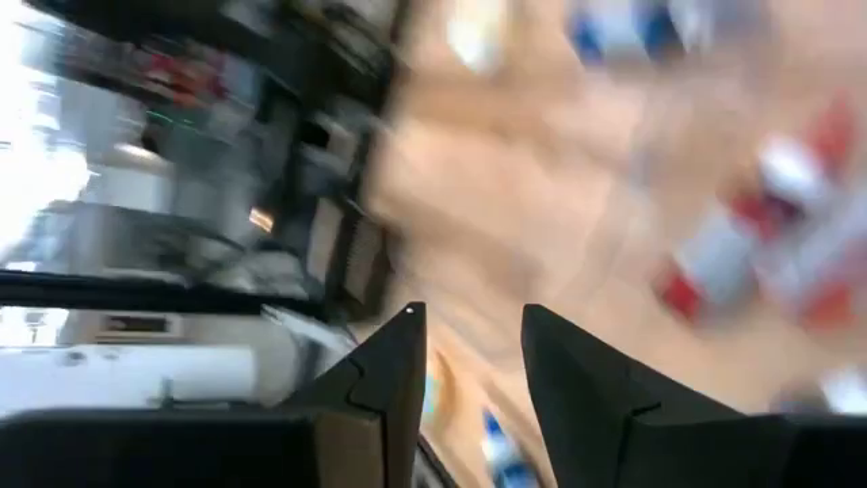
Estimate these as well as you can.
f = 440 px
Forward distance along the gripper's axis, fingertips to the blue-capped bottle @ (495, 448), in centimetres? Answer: roughly 17.3 centimetres
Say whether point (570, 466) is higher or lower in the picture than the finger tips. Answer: lower
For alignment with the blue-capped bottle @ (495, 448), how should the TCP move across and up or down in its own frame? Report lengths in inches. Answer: right by 1.4 inches, down by 8.5 inches
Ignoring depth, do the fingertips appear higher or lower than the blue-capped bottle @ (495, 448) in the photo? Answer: higher
